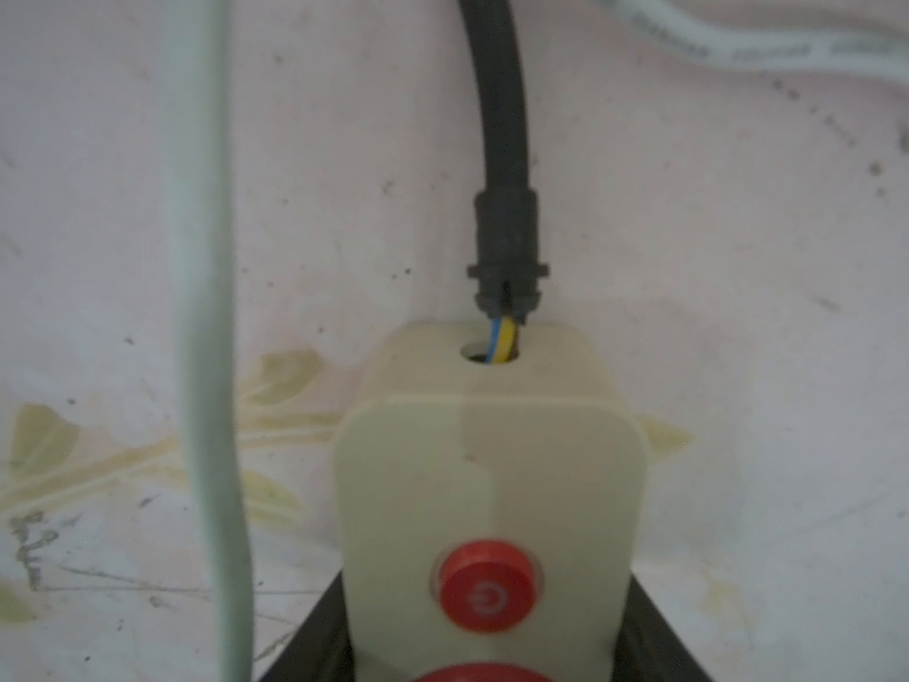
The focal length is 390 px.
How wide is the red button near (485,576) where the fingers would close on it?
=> about 0.6 in
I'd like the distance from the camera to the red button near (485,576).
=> about 2.5 in
